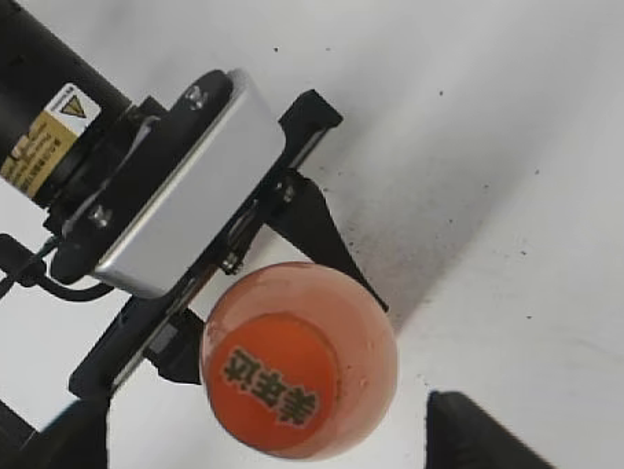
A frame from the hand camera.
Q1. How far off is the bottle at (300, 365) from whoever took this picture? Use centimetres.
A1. It's about 14.4 cm away.

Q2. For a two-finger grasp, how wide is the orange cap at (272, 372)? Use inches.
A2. roughly 1.1 in

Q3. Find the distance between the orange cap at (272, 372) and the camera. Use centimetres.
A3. 14.4 cm, roughly.

